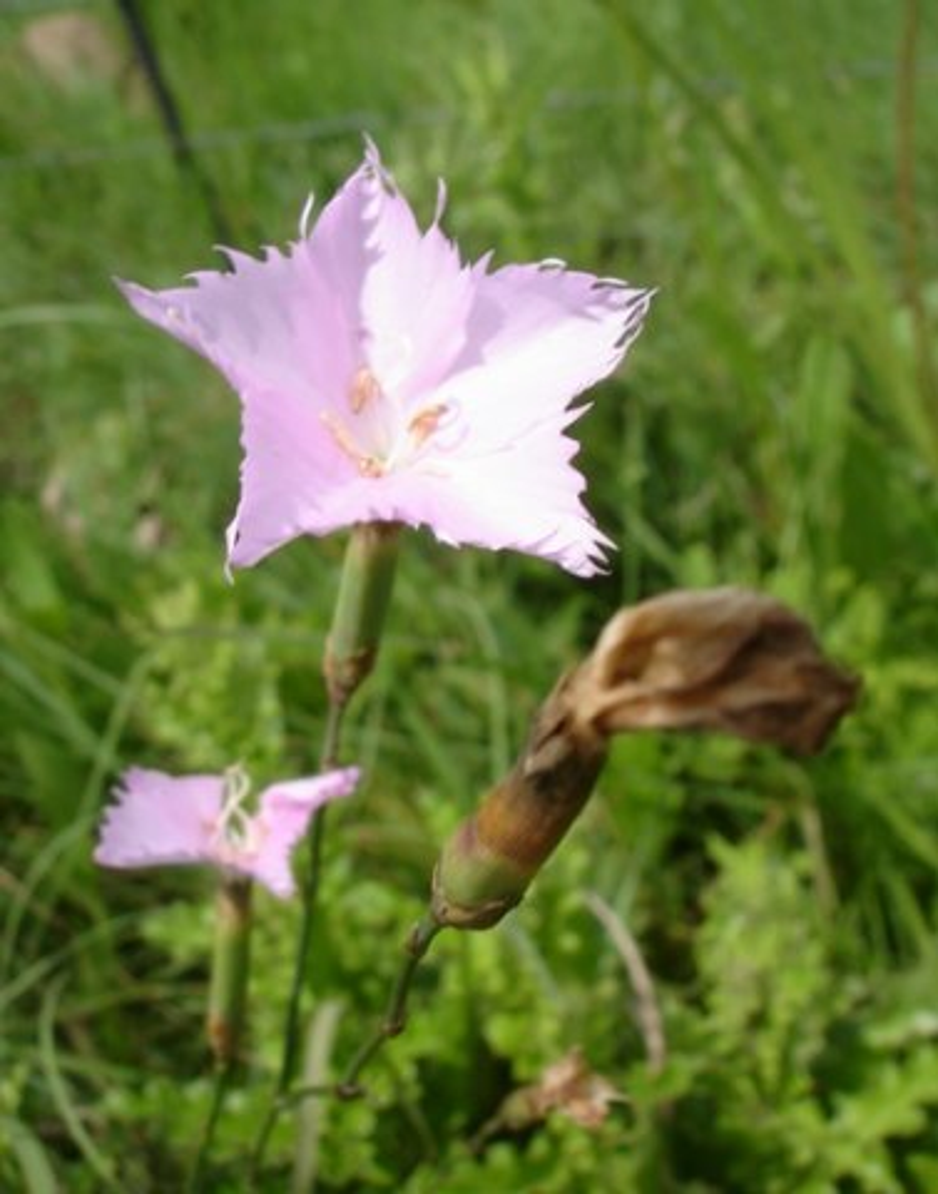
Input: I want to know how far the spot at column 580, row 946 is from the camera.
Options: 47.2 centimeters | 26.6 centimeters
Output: 26.6 centimeters
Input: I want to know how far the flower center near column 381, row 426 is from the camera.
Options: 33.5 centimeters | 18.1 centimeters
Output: 18.1 centimeters
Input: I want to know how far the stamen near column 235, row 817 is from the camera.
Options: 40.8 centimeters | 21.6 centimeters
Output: 21.6 centimeters
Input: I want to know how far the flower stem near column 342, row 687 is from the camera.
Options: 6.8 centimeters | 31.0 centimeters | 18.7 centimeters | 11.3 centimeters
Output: 18.7 centimeters
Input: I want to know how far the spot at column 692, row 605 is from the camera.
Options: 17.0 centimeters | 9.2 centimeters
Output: 17.0 centimeters
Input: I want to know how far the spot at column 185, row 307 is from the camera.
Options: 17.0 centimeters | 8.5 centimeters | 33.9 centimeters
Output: 17.0 centimeters
